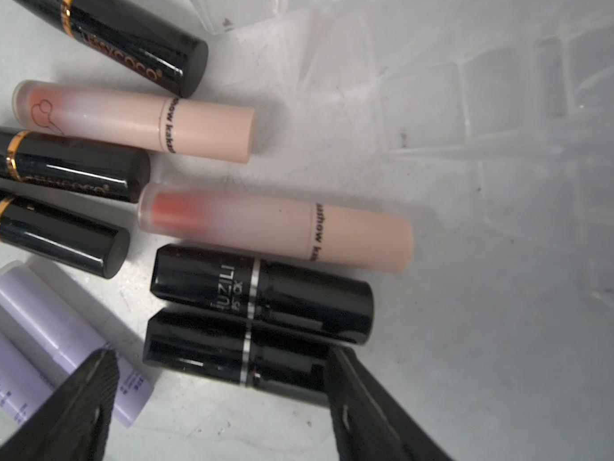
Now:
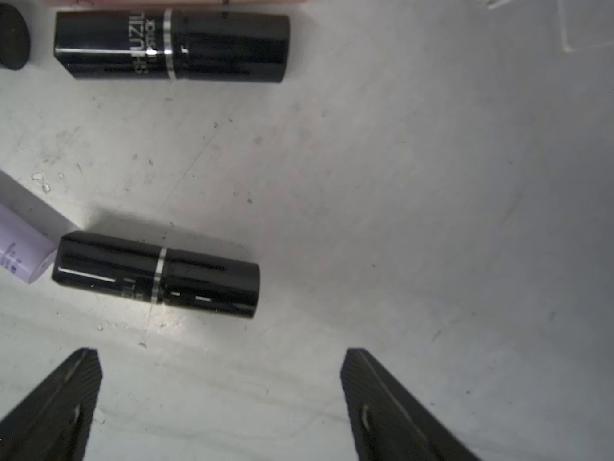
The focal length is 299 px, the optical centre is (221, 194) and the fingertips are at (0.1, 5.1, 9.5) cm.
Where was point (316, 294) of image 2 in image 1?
out of view
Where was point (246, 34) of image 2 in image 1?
[330, 304]
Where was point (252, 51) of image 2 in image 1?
[335, 323]
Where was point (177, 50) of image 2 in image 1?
[260, 308]
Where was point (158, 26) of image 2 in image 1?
[245, 286]
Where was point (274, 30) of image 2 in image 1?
[358, 305]
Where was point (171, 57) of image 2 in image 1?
[253, 314]
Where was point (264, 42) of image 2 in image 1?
[348, 314]
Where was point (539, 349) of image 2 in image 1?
out of view
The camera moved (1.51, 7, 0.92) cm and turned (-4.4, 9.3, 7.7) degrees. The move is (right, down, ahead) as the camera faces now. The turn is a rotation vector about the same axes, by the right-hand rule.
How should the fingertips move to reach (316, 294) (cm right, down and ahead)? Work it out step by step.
Same point in image 1: out of view, so can't triangulate
Depth ≈ 12.9 cm
Right of the camera ≈ 4.1 cm
Down from the camera ≈ 4.0 cm
Offset = (right, down, depth) - fingertips = (4.1, 4.0, 12.9) - (0.1, 5.1, 9.5) = (4.0, -1.1, 3.4) cm
Between the fingers? no
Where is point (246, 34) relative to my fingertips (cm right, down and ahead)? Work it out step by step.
Same point in image 1: (330, 304)
Lens distortion: small
With the camera's turn undone = (330, 304) rotated by (4.4, -9.3, -7.7) degrees = (287, 263)
Parallax in y = 263 - 34 = 229 px
Pixels from centre = 263 - 194 = 69 px
Depth = (focal length × move down - pixels from centre × move ahead) / parallax = (299 × 7 - 69 × 0.92) / 229 = (2093 - 63.48) / 229 = 2029.52 / 229 = 8.9 cm
Right of the camera ≈ 0.8 cm
Down from the camera ≈ -4.4 cm
Offset = (right, down, depth) - fingertips = (0.8, -4.4, 8.9) - (0.1, 5.1, 9.5) = (0.7, -9.5, -0.6) cm
Between the fingers? no
